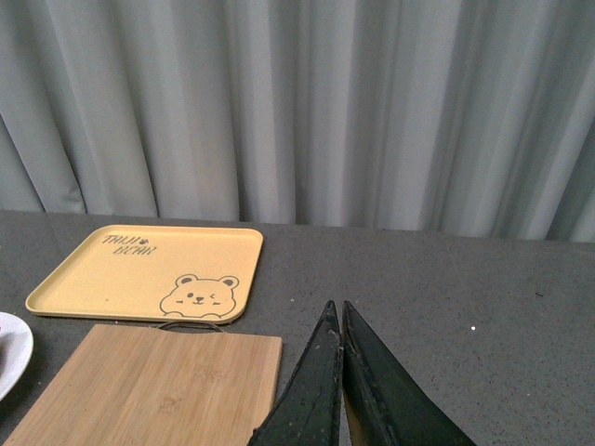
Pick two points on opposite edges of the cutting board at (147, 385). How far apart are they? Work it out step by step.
Real size ≈ 24.2 cm
Opposite edges: (49, 385), (275, 385)
Size in pixels = 275 − 49 = 226 px
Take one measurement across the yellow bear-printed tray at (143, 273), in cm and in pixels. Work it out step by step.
Real size ≈ 30.9 cm
Opposite edges: (55, 269), (253, 276)
Size in pixels = √((253 − 55)² + (276 − 269)²) = 198 px
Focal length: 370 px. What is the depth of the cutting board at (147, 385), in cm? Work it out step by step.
Depth = focal length × real size / size in pixels = 370 × 24.2 / 226 = 39.6 cm
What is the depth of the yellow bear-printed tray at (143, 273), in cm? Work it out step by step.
Depth = focal length × real size / size in pixels = 370 × 30.9 / 198 = 57.7 cm
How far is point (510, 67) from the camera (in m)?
0.550
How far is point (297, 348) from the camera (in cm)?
45.0
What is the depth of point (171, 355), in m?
0.426
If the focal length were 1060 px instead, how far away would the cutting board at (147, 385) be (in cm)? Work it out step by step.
Depth = focal length × real size / size in pixels = 1060 × 24.2 / 226 = 113.5 cm
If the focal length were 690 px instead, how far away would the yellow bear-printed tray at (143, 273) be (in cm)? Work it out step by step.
Depth = focal length × real size / size in pixels = 690 × 30.9 / 198 = 107.7 cm
